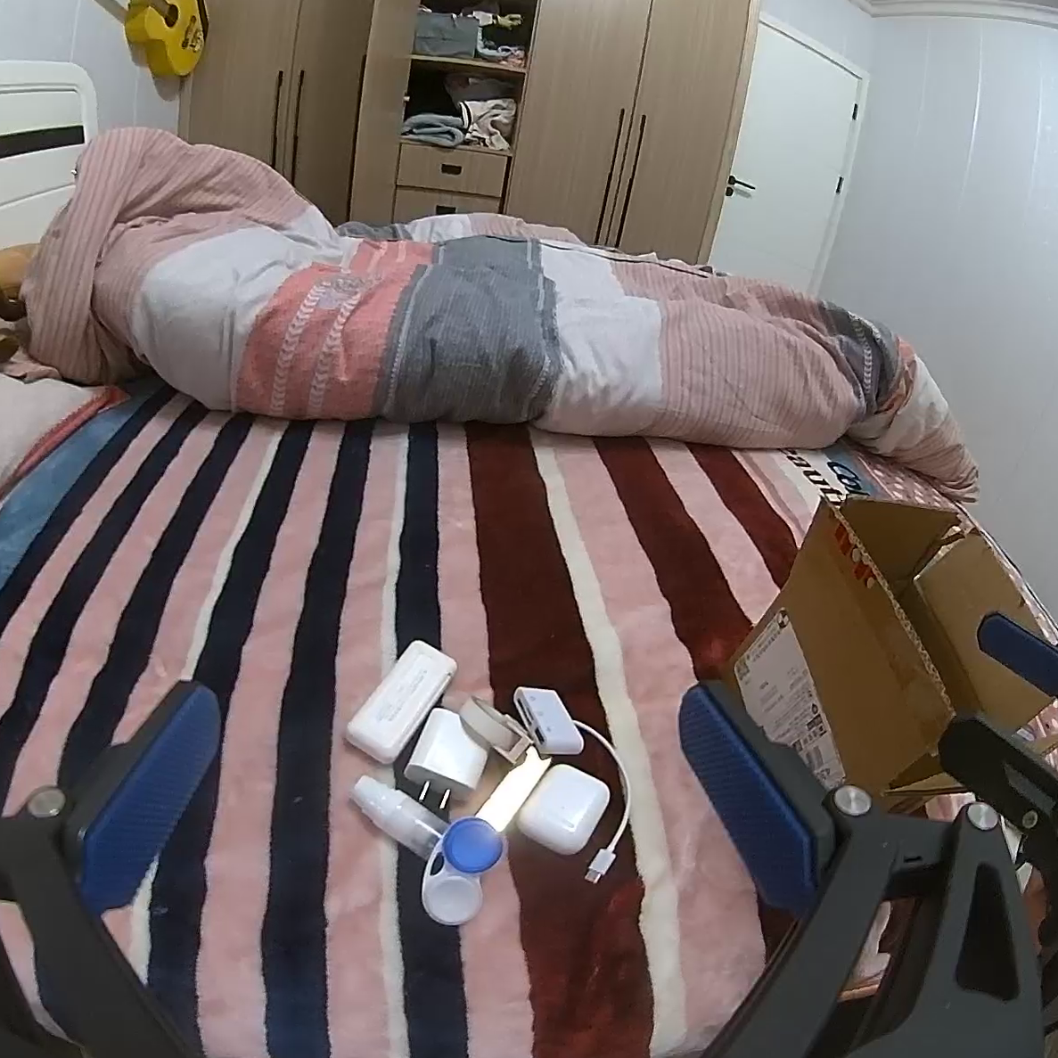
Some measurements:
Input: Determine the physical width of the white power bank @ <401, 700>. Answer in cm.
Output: Something like 3.6 cm.
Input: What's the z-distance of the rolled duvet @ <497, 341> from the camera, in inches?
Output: Its depth is about 22.0 in.
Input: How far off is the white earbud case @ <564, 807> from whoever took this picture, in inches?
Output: 11.0 in, roughly.
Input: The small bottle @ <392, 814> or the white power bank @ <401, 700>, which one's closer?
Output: The small bottle is closer to the camera.
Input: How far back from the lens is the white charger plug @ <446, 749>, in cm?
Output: It's roughly 29.9 cm from the lens.
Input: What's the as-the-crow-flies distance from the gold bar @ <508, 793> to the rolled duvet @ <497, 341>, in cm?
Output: Estimated: 44.4 cm.
